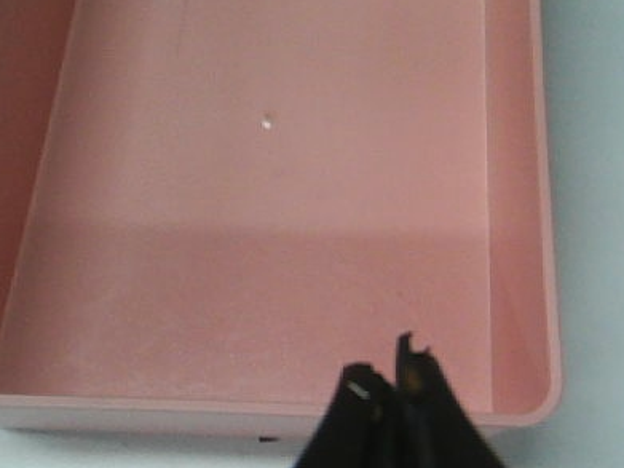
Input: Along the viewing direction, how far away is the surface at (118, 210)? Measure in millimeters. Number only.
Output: 384
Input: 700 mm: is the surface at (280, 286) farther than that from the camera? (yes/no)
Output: No
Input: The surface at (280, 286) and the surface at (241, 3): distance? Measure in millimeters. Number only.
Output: 162
